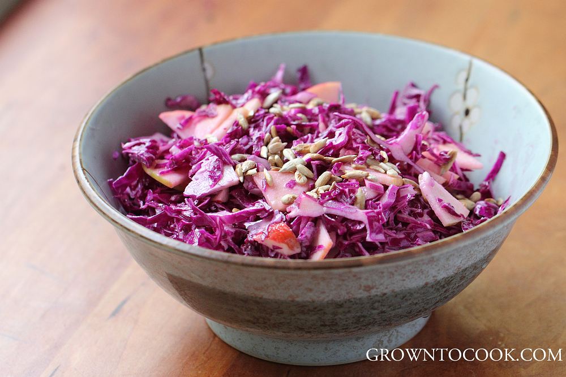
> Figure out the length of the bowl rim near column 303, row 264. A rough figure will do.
Roughly 19 cm.
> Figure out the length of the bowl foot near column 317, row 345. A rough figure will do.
Roughly 9 cm.
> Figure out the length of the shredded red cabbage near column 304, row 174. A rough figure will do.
Roughly 18 cm.
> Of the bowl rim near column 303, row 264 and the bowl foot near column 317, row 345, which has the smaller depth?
The bowl rim, it seems.
